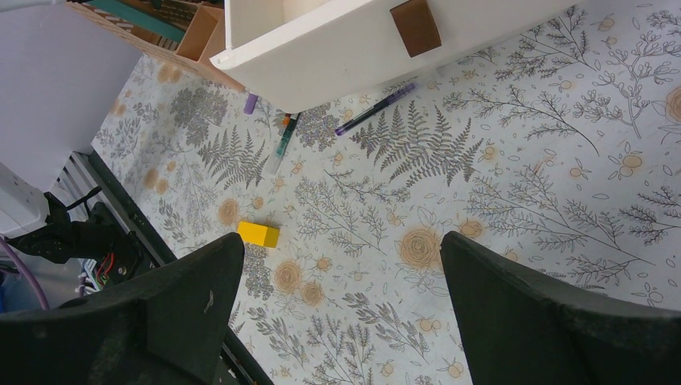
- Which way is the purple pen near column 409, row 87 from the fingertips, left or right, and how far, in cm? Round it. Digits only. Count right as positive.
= 8
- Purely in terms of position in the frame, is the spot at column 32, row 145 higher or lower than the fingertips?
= Higher.
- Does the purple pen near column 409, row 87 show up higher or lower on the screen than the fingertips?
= Higher.
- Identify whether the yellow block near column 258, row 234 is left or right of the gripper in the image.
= left
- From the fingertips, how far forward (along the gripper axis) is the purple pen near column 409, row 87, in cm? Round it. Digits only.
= 29
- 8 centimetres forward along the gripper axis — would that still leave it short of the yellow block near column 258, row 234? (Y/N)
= Y.
